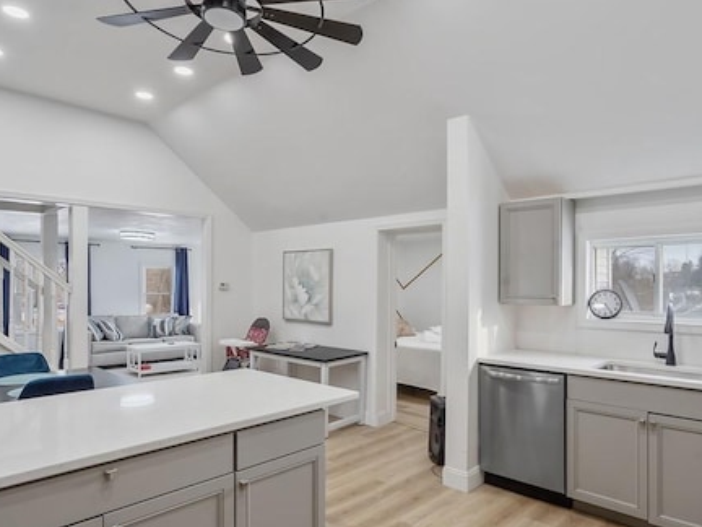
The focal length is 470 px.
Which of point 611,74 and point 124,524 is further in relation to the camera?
point 611,74

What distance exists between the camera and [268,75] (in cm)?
396

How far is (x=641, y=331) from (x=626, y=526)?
1294mm

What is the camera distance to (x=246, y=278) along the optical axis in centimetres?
626

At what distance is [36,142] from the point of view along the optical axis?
4.72m

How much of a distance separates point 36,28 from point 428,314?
5.90 meters

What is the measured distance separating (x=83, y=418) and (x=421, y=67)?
9.30ft

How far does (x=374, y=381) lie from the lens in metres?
4.77

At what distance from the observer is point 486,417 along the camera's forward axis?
10.8 feet

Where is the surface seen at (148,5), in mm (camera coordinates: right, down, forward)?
(-1294, -1649, 3191)

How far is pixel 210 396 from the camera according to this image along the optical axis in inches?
82.3

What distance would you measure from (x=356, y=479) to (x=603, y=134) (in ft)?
9.63

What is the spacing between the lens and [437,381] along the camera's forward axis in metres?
5.54

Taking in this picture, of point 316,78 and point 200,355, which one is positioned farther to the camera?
point 200,355

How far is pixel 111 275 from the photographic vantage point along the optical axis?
10046 mm

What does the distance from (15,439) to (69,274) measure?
3907 millimetres

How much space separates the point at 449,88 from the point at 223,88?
213 cm

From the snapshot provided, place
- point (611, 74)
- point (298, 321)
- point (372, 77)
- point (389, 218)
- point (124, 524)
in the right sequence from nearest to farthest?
point (124, 524)
point (611, 74)
point (372, 77)
point (389, 218)
point (298, 321)

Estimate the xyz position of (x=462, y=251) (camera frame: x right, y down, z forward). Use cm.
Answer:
(79, -8, 332)

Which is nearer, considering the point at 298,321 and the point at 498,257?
the point at 498,257

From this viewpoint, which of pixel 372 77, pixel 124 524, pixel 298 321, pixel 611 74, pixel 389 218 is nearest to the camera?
pixel 124 524

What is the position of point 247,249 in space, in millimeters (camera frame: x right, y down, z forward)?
(-1350, -170, 6322)

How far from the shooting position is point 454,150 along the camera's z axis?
3.42m
